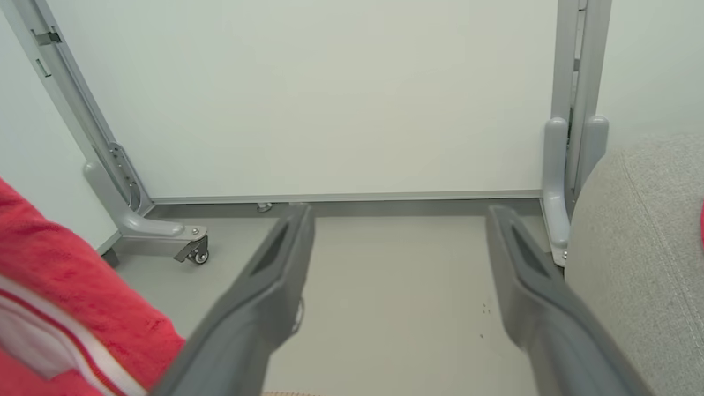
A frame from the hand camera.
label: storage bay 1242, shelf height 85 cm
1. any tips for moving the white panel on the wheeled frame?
hold the frame and roll it slowly
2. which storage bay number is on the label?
the label says storage bay 1242.
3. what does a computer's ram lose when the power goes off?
the data stored in it
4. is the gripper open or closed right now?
it's open
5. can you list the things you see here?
there's a white panel on a grey wheeled frame, some red fabric with white stripes, a grey fabric-covered thing, a pale floor and two grey gripper fingers.
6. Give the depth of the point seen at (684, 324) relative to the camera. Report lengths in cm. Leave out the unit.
29.8
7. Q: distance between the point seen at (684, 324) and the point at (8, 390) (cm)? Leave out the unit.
41.1
